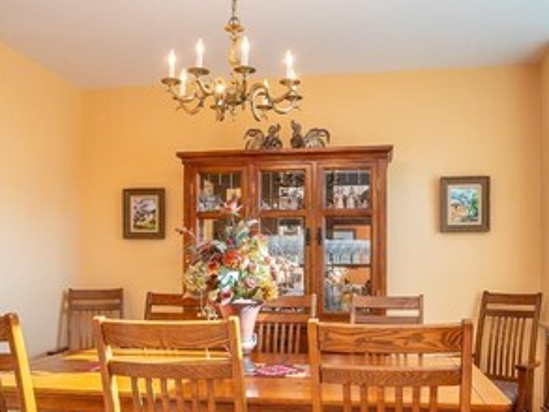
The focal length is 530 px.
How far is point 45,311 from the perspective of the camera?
3.92 meters

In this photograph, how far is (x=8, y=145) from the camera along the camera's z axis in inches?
144

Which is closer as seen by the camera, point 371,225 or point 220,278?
point 220,278

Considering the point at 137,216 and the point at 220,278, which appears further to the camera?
the point at 137,216

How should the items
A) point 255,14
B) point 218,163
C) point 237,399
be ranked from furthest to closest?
point 218,163 > point 255,14 > point 237,399

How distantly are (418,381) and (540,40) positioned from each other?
2.96 m

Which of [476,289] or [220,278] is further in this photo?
[476,289]

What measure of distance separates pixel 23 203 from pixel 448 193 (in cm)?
301

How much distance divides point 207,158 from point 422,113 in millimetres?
1611

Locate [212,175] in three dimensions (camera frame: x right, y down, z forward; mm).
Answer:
(-436, -201, 3870)

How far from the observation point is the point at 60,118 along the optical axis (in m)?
4.27

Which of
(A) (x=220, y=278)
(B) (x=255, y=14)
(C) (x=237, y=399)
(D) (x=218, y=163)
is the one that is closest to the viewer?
(C) (x=237, y=399)

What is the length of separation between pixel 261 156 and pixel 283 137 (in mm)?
427

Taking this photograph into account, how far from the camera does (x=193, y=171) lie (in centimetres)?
386

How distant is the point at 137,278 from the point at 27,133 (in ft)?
4.29

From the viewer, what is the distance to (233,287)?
205 cm

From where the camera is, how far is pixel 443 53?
3.68m

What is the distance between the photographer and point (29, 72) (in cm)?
392

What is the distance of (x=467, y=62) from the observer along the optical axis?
3.83 meters

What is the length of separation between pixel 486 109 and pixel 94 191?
10.2ft

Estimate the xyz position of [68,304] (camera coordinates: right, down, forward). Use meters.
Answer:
(-1.60, 0.79, 4.13)

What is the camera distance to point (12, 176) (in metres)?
3.68

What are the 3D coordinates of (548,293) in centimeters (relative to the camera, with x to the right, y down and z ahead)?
(184, 59, 340)
